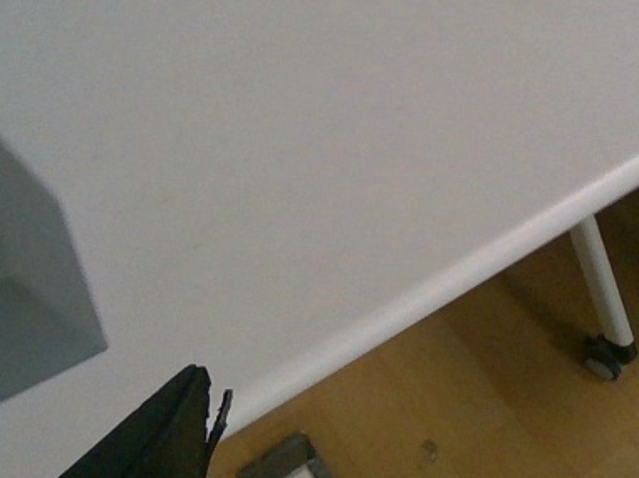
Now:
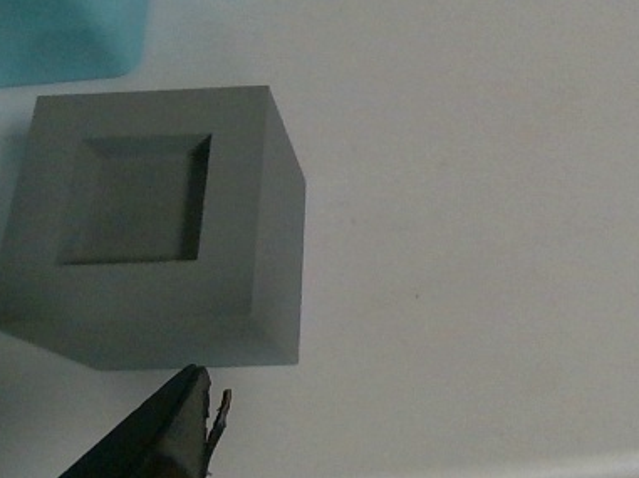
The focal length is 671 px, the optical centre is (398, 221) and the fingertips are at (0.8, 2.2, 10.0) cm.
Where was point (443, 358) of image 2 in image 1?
[243, 283]
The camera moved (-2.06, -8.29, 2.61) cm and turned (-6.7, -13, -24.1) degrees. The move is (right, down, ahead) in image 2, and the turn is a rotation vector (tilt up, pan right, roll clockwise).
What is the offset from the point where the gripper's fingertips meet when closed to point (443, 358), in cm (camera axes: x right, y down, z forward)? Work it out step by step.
Match in image 1: (243, 283)
Lens distortion: small
Corrected for the turn = (243, 283) rotated by (6.7, 13, 24.1) degrees = (398, 170)
Disparity in y = 170 - 358 = -188 px
Pixels from centre = 170 - 221 = -51 px
Depth = (focal length · move down - pixels from centre · move ahead) / disparity = (671 · (-8.29) - (-51) · 2.61) / (-188) = (-5562.59 - (-133.11)) / (-188) = -5429.48 / (-188) = 28.9 cm
Right of the camera = (x - centre x) · depth / focal length = (443 - 398) · 28.9 / 671 = 1.9 cm
Down from the camera = (y - centre y) · depth / focal length = (358 - 221) · 28.9 / 671 = 5.9 cm
From the fingertips = (right, down, depth) - fingertips = (1.9, 5.9, 28.9) - (0.8, 2.2, 10.0) = (1.1, 3.7, 18.9) cm
Would the fingertips close on that exact spot? no
